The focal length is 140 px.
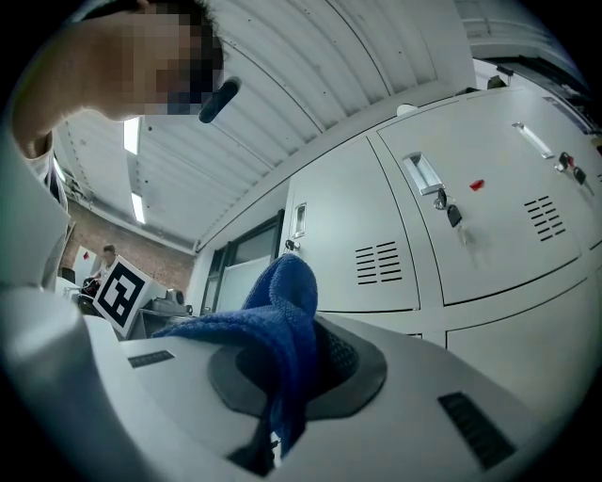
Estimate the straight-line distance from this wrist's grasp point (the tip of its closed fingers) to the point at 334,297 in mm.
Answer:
140

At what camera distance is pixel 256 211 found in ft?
6.476

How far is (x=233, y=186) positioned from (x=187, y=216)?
62.62 inches

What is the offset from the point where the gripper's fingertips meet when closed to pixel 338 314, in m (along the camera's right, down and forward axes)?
(0.065, 0.067, 0.104)

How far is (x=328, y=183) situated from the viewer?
0.348 metres

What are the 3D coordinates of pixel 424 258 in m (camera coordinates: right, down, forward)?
(0.168, 0.024, 0.159)

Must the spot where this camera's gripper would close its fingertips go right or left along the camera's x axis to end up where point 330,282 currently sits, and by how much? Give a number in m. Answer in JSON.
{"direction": "right", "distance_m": 0.057}

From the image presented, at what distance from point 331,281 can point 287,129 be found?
1519mm

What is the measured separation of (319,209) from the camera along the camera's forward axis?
33.6cm

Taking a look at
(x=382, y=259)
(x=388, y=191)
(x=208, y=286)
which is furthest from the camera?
(x=208, y=286)

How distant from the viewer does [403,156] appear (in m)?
0.230

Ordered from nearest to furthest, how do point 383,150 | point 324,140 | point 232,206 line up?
point 383,150 < point 324,140 < point 232,206

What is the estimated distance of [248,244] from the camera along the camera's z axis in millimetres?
2542

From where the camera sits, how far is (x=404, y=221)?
0.638 ft

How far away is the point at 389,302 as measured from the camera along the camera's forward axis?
0.169 m

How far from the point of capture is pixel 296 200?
0.416m

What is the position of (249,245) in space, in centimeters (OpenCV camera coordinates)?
(-95.7, 8.5, 250.3)

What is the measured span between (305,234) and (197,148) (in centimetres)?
192.2

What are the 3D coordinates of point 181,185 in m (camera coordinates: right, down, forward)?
(-1.933, -0.873, 1.783)

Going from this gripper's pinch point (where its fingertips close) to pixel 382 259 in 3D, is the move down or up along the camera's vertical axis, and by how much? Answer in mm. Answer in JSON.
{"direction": "up", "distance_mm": 24}

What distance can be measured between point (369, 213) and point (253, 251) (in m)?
2.298

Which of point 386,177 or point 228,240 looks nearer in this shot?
point 386,177

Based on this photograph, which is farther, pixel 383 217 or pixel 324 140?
pixel 324 140

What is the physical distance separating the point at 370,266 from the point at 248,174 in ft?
6.334

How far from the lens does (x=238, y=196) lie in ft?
6.832

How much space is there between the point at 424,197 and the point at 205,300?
4.140 metres

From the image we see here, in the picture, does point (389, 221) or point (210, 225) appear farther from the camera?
point (210, 225)
